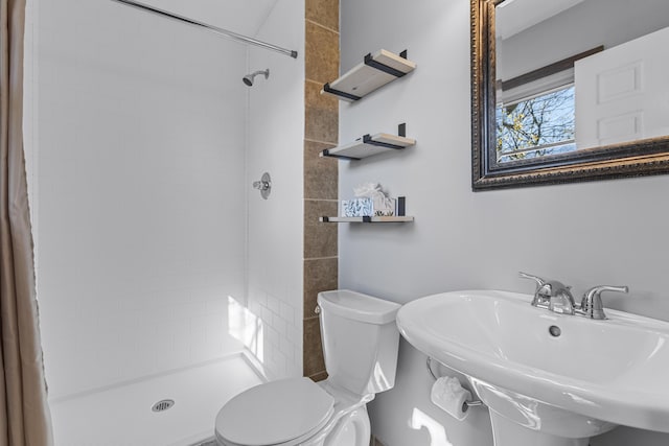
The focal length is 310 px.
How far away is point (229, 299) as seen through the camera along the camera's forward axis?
234 cm

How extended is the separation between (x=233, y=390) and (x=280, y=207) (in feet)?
3.99

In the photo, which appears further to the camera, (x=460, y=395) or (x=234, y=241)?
(x=234, y=241)

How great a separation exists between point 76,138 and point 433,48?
6.70 feet

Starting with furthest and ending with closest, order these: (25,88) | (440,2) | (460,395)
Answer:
(25,88)
(440,2)
(460,395)

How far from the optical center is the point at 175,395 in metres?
1.90

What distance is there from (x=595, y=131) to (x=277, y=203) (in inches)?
59.4

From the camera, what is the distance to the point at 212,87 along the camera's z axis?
7.43 ft

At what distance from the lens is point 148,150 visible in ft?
6.71

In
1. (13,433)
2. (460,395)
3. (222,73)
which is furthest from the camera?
(222,73)

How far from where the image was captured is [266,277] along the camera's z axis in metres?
2.06

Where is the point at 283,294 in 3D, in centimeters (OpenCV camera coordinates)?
(-30, 42, 181)

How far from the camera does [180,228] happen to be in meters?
2.16

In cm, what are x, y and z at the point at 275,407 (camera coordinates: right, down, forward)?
(-22, 70, 116)

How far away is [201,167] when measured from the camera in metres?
2.23

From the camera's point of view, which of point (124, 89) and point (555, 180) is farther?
point (124, 89)

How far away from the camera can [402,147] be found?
4.31 ft

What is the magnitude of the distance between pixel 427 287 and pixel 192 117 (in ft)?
6.48

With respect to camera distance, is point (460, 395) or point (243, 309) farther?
point (243, 309)

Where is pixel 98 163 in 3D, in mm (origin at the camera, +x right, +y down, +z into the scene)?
(-1464, -370, 1895)

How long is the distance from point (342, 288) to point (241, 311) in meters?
1.09

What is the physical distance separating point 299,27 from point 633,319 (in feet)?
6.00

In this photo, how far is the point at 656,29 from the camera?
71 cm
